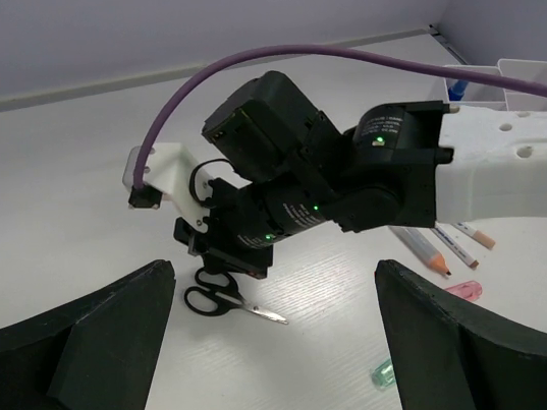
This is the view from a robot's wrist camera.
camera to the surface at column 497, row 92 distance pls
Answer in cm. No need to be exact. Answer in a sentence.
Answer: Looking through the camera, the surface at column 497, row 92 is about 56 centimetres away.
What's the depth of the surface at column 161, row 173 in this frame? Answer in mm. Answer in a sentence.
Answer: The distance from the camera to the surface at column 161, row 173 is 313 millimetres.
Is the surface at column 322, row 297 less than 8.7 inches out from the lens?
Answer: nope
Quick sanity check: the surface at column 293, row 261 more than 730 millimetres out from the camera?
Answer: nope
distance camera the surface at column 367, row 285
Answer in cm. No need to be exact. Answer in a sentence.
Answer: In camera coordinates, the surface at column 367, row 285 has a depth of 48 centimetres.
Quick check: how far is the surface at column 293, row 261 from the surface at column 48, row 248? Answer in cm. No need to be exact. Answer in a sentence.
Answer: The estimated distance from the surface at column 48, row 248 to the surface at column 293, row 261 is 28 centimetres.
